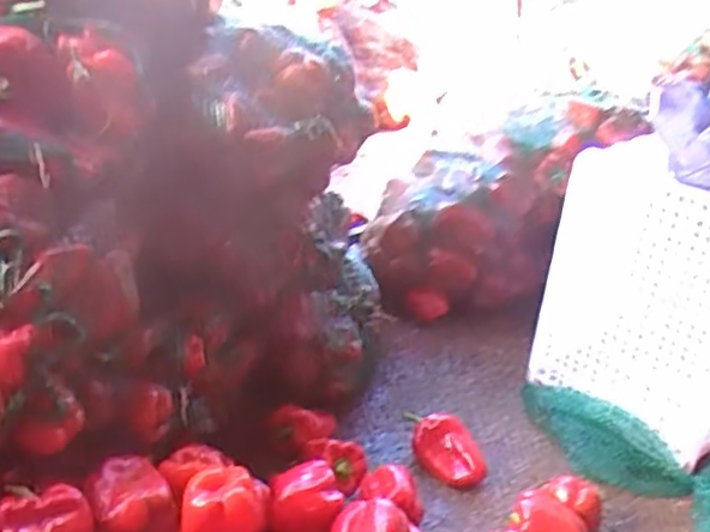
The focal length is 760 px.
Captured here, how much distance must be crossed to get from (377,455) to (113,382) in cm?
48.7

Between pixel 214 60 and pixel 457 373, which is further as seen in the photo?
pixel 457 373

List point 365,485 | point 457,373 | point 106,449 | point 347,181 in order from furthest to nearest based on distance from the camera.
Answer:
point 347,181
point 457,373
point 365,485
point 106,449

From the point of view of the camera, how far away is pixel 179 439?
1.057m

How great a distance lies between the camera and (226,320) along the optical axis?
122.9cm

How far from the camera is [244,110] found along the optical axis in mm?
1168

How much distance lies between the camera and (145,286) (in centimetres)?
117.4

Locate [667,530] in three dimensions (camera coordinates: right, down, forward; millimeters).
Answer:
(486, 412, 1161)

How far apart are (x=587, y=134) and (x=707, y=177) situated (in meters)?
0.581

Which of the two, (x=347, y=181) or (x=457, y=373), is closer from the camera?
(x=457, y=373)

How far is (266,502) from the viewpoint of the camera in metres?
0.973

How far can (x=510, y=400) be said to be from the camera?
4.761 feet

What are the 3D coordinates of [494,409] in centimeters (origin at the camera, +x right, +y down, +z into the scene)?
(26.4, 27.0, 142.7)

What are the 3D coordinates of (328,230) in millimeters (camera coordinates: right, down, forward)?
(-47, -62, 1342)

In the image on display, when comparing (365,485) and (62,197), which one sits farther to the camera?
(365,485)

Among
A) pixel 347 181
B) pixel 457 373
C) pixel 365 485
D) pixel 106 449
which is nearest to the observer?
pixel 106 449

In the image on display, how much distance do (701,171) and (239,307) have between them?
0.743 meters

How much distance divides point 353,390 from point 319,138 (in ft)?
1.472

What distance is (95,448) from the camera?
3.260ft

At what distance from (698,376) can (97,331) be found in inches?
36.61

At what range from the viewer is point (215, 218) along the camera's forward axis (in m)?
1.118

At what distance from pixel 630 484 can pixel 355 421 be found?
478mm

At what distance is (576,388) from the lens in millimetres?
1388
